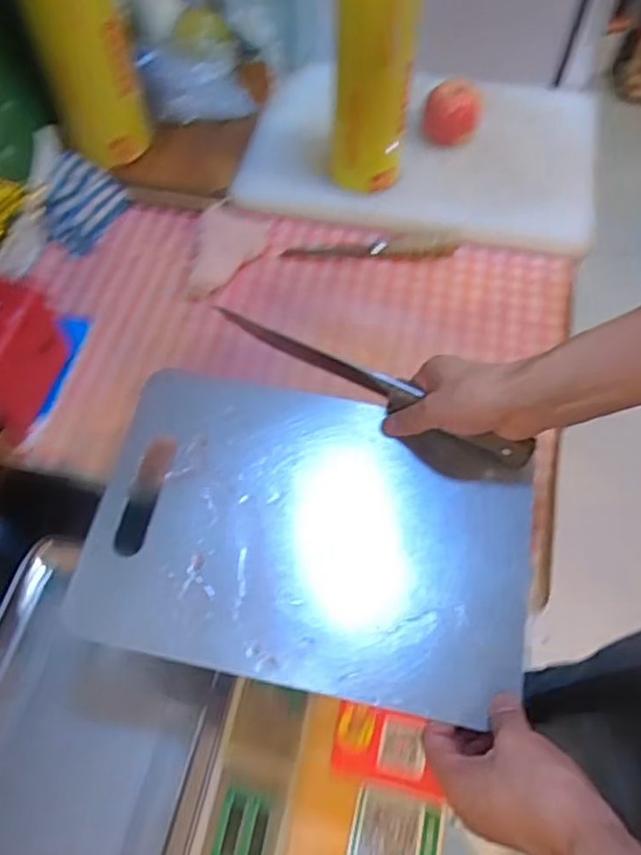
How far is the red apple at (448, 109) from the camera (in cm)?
85.0
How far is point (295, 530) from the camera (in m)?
0.51
